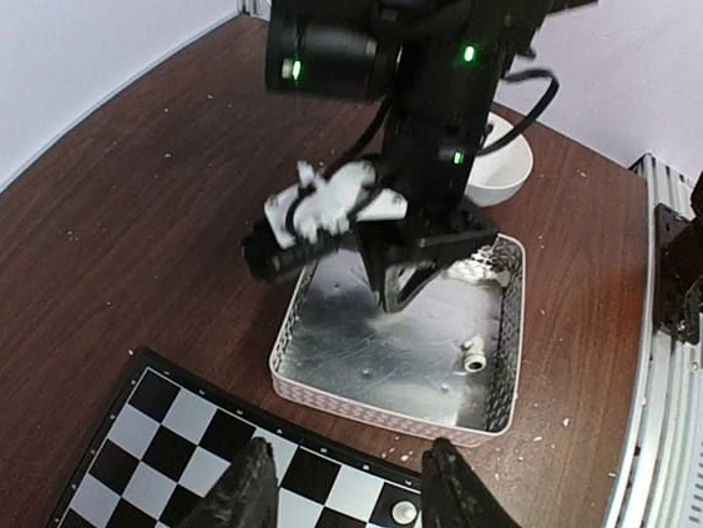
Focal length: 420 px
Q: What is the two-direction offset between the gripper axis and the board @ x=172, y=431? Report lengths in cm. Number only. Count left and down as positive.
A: (+12.5, +14.3)
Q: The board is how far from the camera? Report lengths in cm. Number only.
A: 26.0
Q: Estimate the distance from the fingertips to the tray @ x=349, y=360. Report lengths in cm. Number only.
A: 22.9
